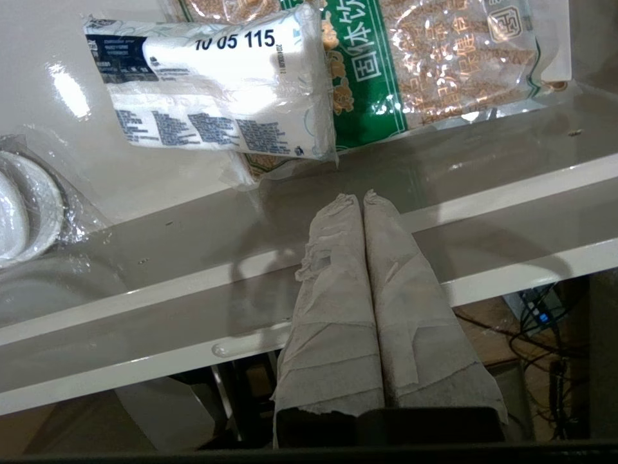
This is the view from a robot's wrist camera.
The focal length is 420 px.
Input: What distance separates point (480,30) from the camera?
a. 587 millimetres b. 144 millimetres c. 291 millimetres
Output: c. 291 millimetres
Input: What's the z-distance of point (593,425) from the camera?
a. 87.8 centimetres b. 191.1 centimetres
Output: a. 87.8 centimetres
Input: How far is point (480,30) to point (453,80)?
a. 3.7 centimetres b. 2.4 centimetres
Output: a. 3.7 centimetres
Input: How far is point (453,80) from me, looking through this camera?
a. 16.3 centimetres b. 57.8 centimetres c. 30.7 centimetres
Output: c. 30.7 centimetres
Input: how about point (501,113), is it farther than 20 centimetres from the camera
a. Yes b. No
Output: a. Yes
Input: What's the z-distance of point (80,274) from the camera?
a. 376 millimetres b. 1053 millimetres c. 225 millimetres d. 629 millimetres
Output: a. 376 millimetres
